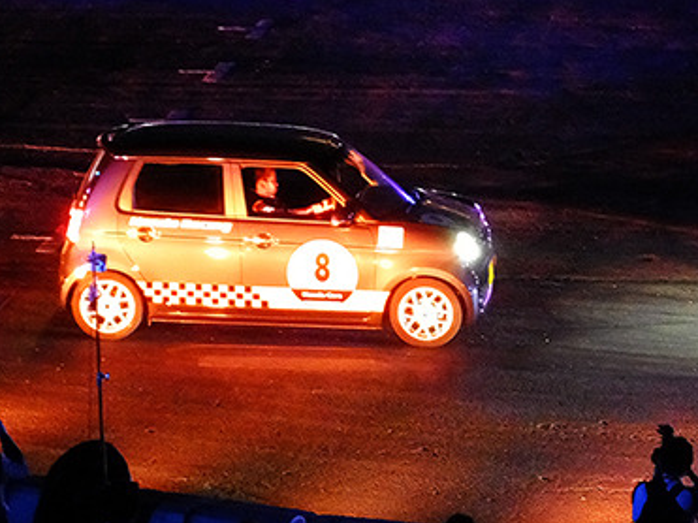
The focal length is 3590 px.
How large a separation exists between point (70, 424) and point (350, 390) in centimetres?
237

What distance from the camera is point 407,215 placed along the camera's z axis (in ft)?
95.6

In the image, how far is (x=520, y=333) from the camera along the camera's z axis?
97.5ft

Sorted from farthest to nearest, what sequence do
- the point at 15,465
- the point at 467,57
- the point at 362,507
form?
the point at 467,57 → the point at 362,507 → the point at 15,465

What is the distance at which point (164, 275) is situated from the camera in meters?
29.4

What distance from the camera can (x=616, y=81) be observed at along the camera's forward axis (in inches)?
1688

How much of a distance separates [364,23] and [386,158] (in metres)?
9.19

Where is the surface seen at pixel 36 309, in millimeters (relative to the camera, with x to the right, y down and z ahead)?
(-2691, 414, 30971)

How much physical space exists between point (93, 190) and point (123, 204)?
0.94 feet

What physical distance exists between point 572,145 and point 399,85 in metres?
4.54

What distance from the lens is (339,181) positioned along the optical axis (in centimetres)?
2897

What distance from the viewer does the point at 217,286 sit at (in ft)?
96.1

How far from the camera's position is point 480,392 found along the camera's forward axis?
27.6m

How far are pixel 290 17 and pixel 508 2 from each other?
10.7 ft

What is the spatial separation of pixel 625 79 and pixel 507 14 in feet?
18.0

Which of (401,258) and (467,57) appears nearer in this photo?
(401,258)

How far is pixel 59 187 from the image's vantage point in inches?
1451

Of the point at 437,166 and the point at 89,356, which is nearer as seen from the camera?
the point at 89,356

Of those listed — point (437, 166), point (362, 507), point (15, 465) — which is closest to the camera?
point (15, 465)

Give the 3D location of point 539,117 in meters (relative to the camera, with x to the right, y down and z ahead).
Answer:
(2.15, -1.63, 40.64)

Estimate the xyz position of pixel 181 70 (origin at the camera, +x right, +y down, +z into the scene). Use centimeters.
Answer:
(-205, -233, 4394)

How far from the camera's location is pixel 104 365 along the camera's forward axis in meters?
28.8

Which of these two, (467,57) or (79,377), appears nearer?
(79,377)
